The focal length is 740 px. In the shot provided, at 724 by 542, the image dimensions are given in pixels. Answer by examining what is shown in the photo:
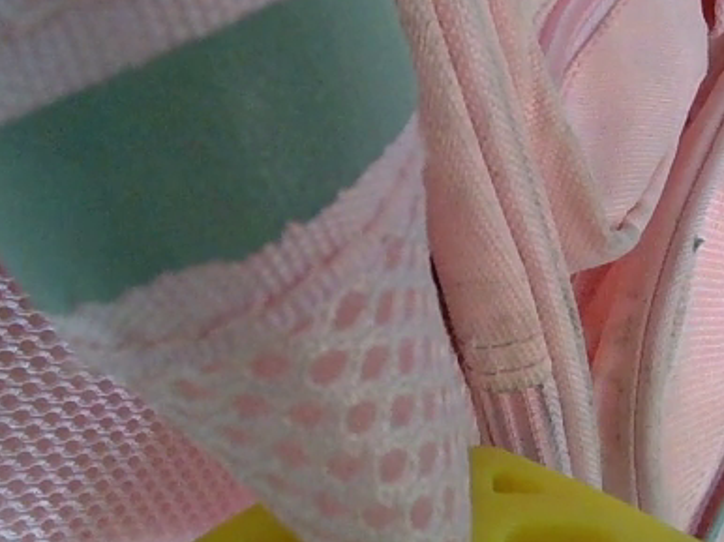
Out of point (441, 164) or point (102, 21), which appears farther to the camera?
point (441, 164)

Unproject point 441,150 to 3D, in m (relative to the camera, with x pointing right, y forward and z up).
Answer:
(0.011, 0.099, 0.016)

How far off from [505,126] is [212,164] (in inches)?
2.32

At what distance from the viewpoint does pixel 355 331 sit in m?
0.061

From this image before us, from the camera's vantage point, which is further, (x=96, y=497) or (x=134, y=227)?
(x=96, y=497)

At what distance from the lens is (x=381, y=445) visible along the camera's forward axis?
0.199ft

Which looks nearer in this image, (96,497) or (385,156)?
(385,156)

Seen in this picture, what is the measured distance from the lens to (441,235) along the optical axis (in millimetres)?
104

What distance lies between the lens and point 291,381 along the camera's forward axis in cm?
5.9

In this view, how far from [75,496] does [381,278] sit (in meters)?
0.068

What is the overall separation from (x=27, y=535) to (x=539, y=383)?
0.074 meters

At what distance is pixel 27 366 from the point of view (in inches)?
3.85

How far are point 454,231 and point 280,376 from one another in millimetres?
51

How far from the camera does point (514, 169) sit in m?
0.106

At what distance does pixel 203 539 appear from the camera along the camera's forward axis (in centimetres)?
7.3

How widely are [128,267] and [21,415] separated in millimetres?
55

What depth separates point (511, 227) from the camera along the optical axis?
10.6cm

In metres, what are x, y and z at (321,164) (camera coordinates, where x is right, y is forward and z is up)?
(-0.003, 0.059, 0.009)

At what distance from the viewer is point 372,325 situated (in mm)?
62

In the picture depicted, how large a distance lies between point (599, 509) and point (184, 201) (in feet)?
0.166

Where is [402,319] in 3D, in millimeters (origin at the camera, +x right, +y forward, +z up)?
(4, 64, -4)
